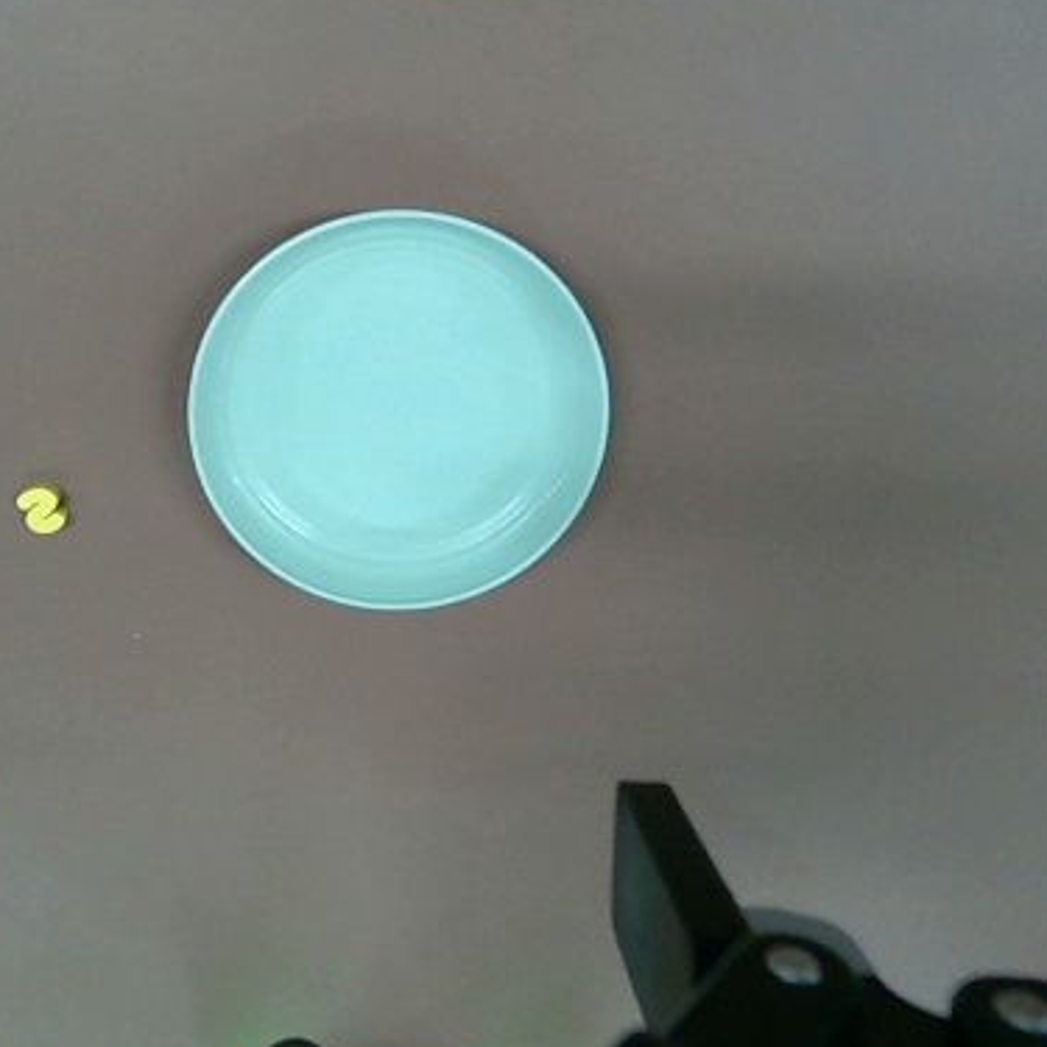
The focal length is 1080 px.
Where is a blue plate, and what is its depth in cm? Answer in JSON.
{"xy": [400, 378], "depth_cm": 52.6}
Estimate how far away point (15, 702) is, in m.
0.586
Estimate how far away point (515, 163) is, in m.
0.496
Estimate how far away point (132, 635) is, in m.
0.573
